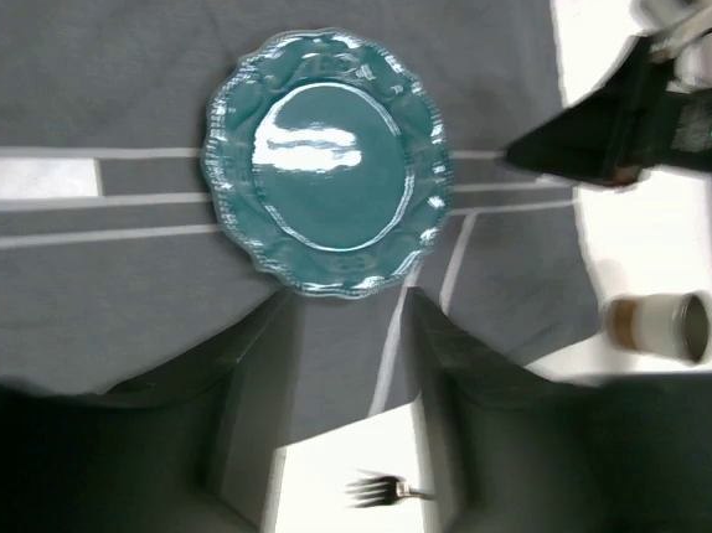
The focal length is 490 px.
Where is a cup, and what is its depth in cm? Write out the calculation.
Location: (669, 325)
Edges: (657, 294), (659, 355)
Span in pixels = √((659 − 657)² + (355 − 294)²) = 61 px
Actual span ≈ 6.5 cm
Depth = focal length × actual span ÷ span in pixels = 490 × 6.5 ÷ 61 = 52.2 cm
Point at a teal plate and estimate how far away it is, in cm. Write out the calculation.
Location: (328, 160)
Edges: (233, 75), (423, 253)
Span in pixels = √((423 − 233)² + (253 − 75)²) = 260 px
Actual span ≈ 19.9 cm
Depth = focal length × actual span ÷ span in pixels = 490 × 19.9 ÷ 260 = 37.5 cm
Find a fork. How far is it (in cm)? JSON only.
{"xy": [377, 488], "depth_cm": 39.5}
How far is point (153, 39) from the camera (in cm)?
31.5
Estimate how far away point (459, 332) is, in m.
0.10
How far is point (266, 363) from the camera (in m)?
0.10
